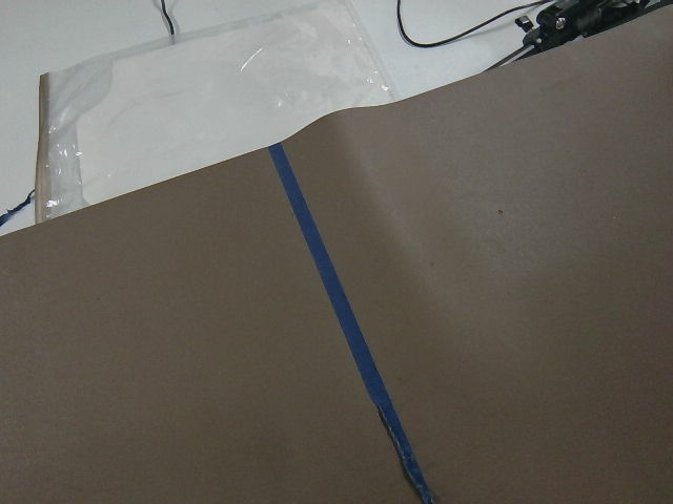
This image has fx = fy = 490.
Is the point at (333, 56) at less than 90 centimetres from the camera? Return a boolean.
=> true
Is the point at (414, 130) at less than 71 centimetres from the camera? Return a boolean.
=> true
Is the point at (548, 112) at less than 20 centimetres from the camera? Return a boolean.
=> false
